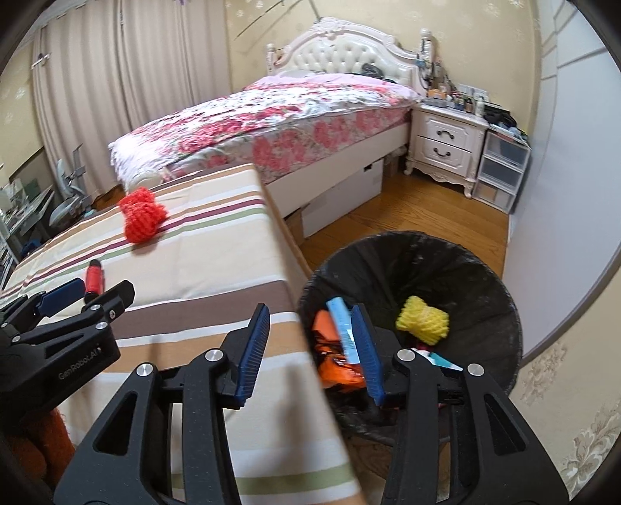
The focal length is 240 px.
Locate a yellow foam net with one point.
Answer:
(423, 319)

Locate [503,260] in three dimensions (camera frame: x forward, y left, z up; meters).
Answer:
(0.974, -1.019, -0.051)

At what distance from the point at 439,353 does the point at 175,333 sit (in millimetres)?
317

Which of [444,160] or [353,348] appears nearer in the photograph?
[353,348]

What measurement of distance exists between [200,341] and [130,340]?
73mm

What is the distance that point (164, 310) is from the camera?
168mm

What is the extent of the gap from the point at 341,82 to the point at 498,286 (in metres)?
1.742

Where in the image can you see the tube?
[93, 278]

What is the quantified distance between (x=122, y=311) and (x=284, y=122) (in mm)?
766

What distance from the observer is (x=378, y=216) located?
1.300m

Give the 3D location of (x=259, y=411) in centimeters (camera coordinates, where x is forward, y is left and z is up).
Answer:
(11.4, 3.0, -9.3)

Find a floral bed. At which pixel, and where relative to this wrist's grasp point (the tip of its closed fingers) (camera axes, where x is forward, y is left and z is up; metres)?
[280,121], offset (0.583, 0.106, 0.468)

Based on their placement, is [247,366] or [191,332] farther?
[191,332]

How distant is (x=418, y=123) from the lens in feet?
4.421

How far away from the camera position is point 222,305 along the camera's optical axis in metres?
0.170

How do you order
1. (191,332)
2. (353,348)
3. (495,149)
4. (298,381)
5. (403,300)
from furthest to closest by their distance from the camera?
(495,149) > (403,300) > (353,348) > (191,332) > (298,381)

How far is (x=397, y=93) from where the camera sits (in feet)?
3.804

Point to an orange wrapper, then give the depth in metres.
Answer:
(334,357), 0.219 metres

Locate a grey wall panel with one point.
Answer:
[563, 194]

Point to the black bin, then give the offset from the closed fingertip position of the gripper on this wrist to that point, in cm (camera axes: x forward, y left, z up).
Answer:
(485,280), offset (13.3, -23.6, -0.4)

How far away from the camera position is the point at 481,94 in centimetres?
117.8

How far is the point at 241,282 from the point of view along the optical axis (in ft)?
0.608

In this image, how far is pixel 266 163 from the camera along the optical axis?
73.8cm
